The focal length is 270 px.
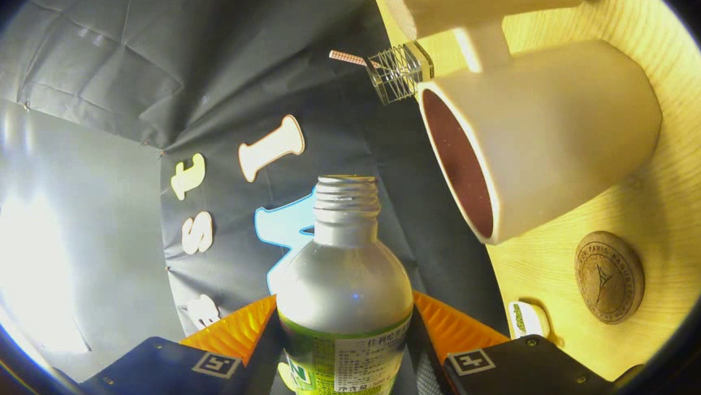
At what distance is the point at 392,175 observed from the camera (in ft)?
2.24

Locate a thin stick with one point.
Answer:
(348,58)

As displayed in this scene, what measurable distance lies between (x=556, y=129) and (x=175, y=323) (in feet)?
5.20

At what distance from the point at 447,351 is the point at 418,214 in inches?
22.60

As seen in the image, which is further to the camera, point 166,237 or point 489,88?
point 166,237

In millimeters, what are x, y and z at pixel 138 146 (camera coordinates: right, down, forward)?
(-1236, -324, 1165)

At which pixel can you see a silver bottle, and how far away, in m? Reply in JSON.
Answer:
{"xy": [344, 289], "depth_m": 0.097}

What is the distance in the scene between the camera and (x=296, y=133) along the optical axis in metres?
0.84

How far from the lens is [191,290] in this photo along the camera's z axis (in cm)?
92.9

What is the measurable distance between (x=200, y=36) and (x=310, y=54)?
16.10 inches

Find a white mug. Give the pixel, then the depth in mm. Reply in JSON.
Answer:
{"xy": [549, 136], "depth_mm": 68}

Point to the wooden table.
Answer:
[672,152]

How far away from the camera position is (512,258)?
386 millimetres

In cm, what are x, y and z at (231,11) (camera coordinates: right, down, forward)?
(-37.0, -65.7, 56.6)

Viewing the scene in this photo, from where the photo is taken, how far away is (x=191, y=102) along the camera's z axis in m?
0.94

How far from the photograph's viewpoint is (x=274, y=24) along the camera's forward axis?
659mm

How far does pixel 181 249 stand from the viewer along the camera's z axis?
100.1cm

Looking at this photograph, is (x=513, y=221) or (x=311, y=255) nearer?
(x=513, y=221)

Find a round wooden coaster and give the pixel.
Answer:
(608, 277)

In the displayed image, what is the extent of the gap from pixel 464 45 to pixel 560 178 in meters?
0.06

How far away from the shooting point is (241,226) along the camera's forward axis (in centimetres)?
86.2
